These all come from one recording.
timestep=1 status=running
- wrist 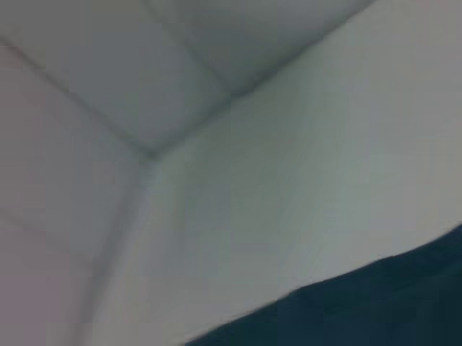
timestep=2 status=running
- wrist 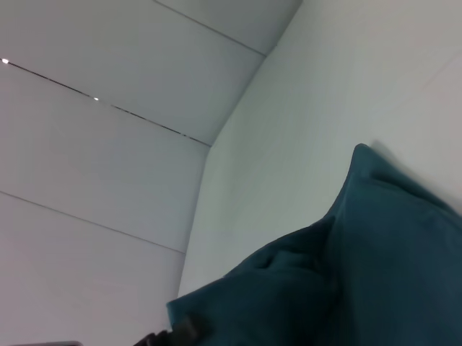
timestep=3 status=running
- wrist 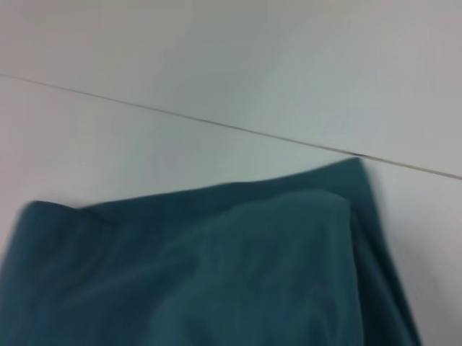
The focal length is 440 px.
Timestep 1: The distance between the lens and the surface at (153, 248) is 744 millimetres.
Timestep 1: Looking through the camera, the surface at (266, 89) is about 836 millimetres away.
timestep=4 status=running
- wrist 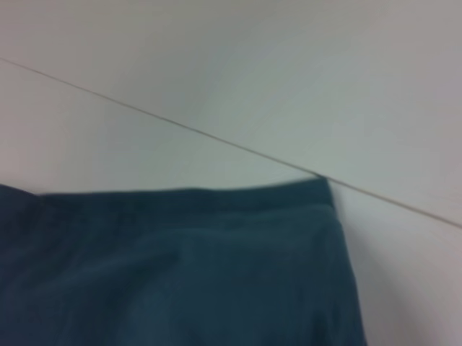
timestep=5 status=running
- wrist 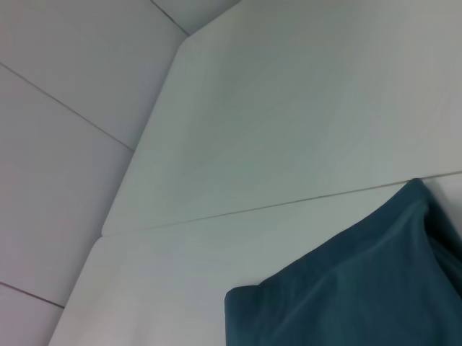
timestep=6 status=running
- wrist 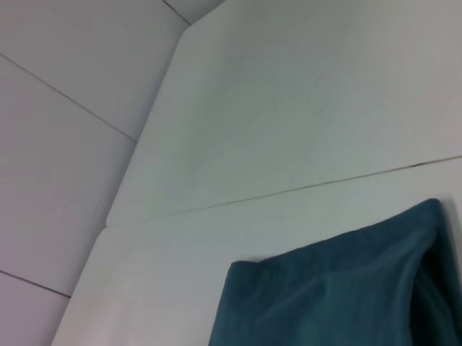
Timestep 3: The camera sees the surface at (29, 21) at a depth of 533 millimetres.
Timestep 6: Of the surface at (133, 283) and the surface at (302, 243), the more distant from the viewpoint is the surface at (133, 283).
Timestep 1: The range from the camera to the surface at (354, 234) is 450 millimetres.
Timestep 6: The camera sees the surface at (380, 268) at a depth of 411 millimetres.
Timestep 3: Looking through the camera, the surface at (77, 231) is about 338 millimetres away.
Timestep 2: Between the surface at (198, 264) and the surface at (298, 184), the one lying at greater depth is the surface at (198, 264).
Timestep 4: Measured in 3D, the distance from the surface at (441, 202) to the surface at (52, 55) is 374 millimetres.
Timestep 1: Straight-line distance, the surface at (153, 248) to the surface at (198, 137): 275 millimetres.
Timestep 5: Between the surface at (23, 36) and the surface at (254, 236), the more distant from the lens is the surface at (23, 36).
